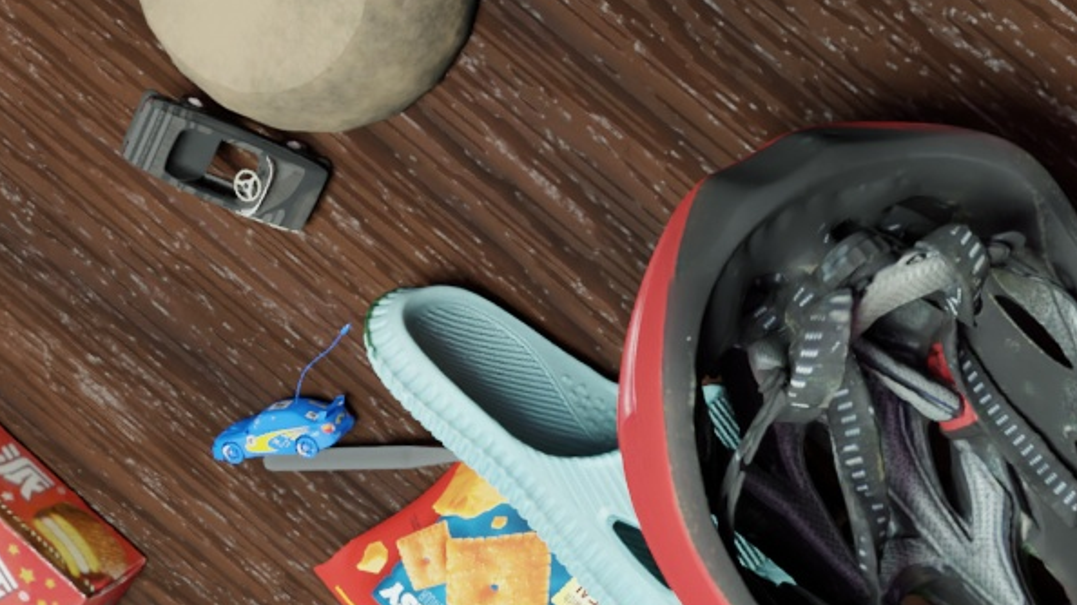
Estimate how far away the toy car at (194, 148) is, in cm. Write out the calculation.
Opposite edges: (130, 124), (317, 202)
Actual size: about 9.6 cm
Size in pixels = sqrt((317 - 130)^2 + (202 - 124)^2) = 203 px
Focal length: about 1660 px
Depth = focal length * actual size / size in pixels = 1660 * 9.6 / 203 = 78.5 cm
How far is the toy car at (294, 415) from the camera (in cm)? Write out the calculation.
Opposite edges: (212, 451), (350, 329)
Actual size: about 9.2 cm
Size in pixels = sqrt((350 - 212)^2 + (451 - 329)^2) = 184 px
Depth = focal length * actual size / size in pixels = 1660 * 9.2 / 184 = 83.0 cm
